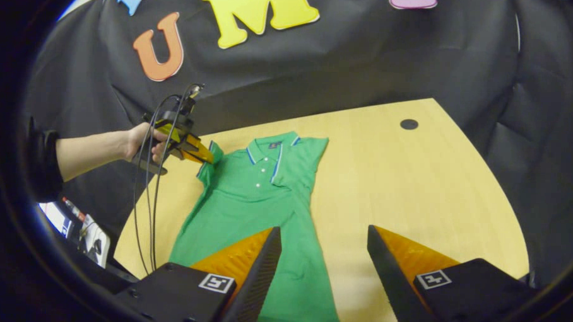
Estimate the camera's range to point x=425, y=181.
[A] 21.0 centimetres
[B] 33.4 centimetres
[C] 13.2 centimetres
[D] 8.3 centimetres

B

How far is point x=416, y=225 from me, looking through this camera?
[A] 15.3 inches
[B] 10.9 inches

B

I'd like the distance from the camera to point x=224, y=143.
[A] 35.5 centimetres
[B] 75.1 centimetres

B

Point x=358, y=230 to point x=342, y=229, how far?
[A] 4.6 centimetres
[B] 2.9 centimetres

B

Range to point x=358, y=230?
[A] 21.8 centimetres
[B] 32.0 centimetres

B

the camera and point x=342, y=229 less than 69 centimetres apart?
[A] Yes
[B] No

A

